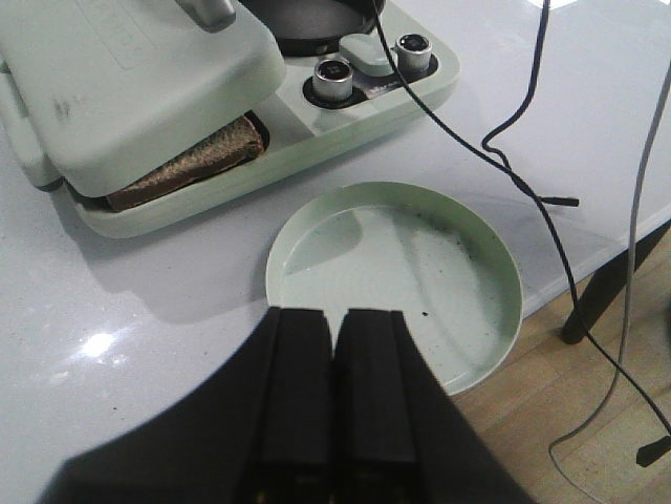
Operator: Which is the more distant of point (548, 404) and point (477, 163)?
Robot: point (548, 404)
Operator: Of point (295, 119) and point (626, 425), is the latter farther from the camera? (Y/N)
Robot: Y
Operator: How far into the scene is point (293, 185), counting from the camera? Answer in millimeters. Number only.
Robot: 445
